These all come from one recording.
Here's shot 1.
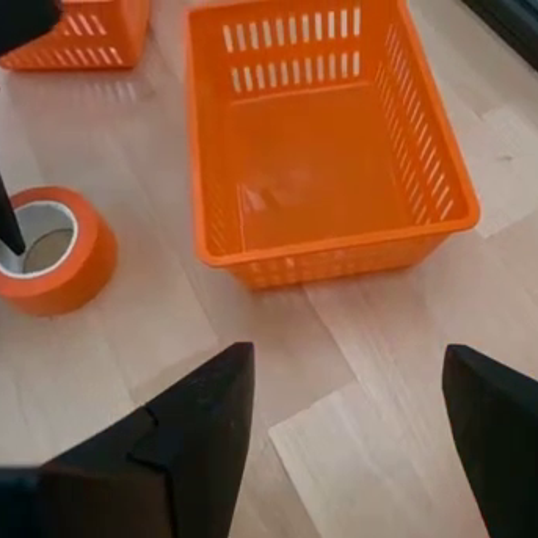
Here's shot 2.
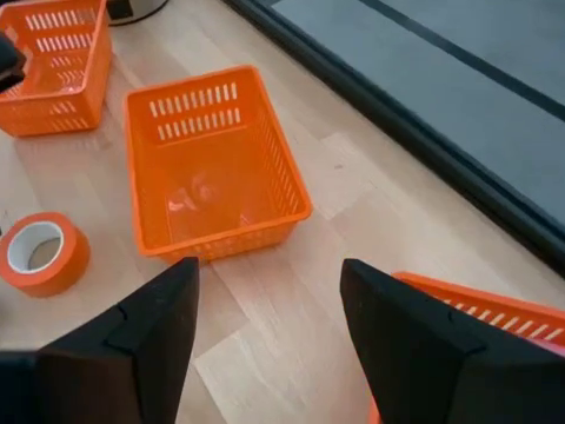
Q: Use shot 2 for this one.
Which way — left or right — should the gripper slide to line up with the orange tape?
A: left
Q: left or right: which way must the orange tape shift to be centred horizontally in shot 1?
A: right
